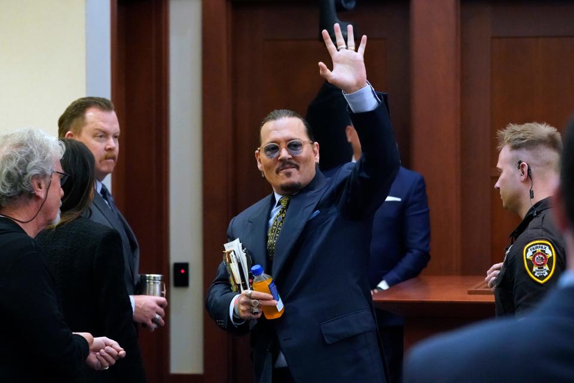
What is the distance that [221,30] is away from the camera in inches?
383

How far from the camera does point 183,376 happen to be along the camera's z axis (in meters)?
9.86

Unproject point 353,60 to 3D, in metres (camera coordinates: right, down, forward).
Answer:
(0.20, -0.40, 5.16)

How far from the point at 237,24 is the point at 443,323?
3.72 meters

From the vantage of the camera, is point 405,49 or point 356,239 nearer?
point 356,239

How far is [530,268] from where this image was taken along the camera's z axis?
4.99 metres

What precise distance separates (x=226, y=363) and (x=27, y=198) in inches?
202

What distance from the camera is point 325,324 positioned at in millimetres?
5324

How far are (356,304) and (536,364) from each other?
3.57 metres

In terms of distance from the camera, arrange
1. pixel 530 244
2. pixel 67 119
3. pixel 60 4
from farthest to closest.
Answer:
pixel 60 4 → pixel 67 119 → pixel 530 244

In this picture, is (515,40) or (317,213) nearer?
(317,213)

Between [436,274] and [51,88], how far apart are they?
2432 mm

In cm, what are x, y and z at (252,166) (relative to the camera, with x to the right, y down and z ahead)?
(-21, -15, 1005)

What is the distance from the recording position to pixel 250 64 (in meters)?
10.0

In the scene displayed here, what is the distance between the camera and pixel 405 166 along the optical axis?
9.80m

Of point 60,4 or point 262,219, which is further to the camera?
point 60,4

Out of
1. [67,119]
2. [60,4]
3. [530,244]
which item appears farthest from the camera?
[60,4]

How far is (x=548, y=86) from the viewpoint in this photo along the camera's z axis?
9.57m

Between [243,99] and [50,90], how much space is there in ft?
6.26

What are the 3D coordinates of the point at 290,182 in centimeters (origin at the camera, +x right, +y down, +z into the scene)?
(1, -3, 575)

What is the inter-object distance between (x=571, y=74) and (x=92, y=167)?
462 centimetres

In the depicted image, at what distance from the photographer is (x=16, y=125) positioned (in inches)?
330

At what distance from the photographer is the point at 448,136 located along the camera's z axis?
9.44m
